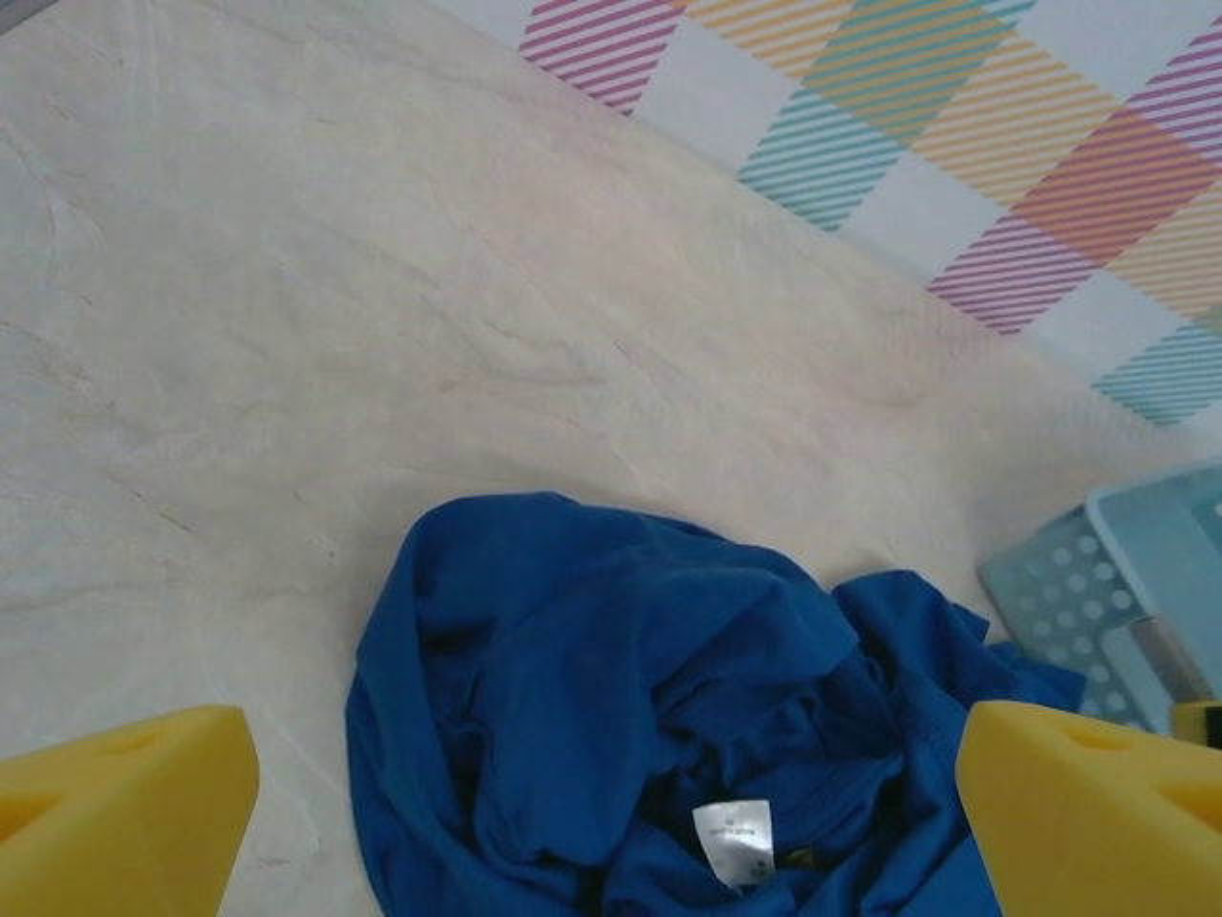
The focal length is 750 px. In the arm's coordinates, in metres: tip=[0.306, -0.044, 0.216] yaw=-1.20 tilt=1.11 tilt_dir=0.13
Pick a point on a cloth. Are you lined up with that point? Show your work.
Cloth: at (583, 673)
Going straight down, the gripper lands at: (345, 885)
Error right in the image ≈ 0.054 m
Error up in the image ≈ 0.057 m
Image right, in the arm's axes = (cos(yaw), sin(yaw)) = (cos(-1.20), sin(-1.20)) = (0.362, -0.932)
Image up, in the arm's axes = (-sin(yaw), cos(yaw)) = (0.932, 0.362)
Move = error right × image right + error up × image up = 0.054 × (0.362, -0.932) + 0.057 × (0.932, 0.362) = (0.073, -0.030) m
Target = tip + move = (0.306, -0.044) + (0.073, -0.030) = (0.379, -0.074) m
Distance to move = √(0.073² + (-0.030)²) = 0.079 m
Lined up (within 0.02 m)? 0.079 ≥ 0.02, so no
